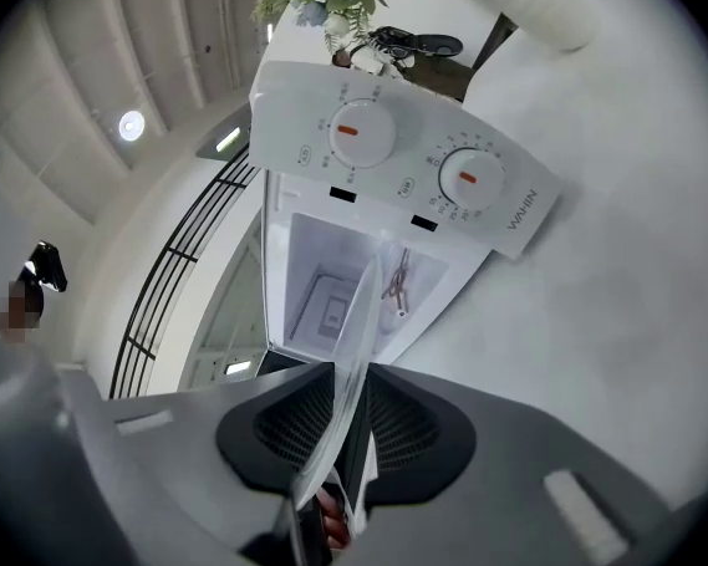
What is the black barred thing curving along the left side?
It looks like a metal railing.
How far is the control panel at pixel [400, 164] to the spot at pixel [268, 271]? Answer in millimeters.
Approximately 177 mm.
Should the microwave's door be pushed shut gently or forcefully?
Gently
What's the camera depth reading for the control panel at pixel [400, 164]? Answer in millimeters.
I'd say 100 mm.
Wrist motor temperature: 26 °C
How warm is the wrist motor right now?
26 °C
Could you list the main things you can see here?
Microwave, white table, flowers, black railing, gripper
